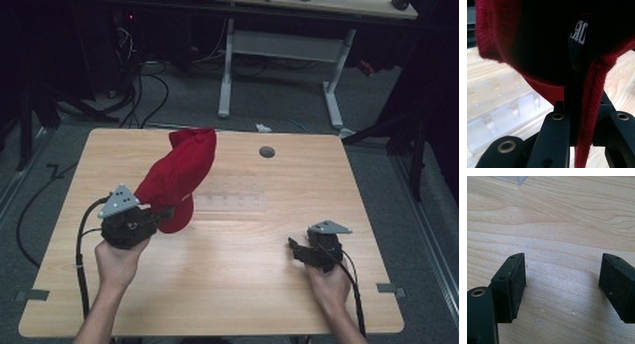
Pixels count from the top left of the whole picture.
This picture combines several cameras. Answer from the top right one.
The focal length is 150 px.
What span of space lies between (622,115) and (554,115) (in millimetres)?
34

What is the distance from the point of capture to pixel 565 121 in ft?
0.23

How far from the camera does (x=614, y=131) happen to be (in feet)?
0.22

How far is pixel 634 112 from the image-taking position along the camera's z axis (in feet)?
1.26

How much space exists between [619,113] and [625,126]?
11 millimetres

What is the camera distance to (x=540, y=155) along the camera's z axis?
52mm

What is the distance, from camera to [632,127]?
0.208 ft

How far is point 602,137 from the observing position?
3.12 inches

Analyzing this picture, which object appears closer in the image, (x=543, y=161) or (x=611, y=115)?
(x=543, y=161)

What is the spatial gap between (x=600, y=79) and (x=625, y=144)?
2.7 cm

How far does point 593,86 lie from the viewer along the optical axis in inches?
2.58

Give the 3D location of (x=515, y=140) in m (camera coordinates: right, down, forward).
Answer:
(-0.014, 0.022, 0.062)

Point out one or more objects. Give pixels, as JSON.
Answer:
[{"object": "red hat", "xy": [533, 44]}]

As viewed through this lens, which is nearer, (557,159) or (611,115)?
(557,159)

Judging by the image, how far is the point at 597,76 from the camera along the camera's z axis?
0.06m

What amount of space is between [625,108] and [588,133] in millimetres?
371

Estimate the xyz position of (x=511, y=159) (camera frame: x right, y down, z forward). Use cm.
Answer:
(-1.3, 2.6, 5.3)
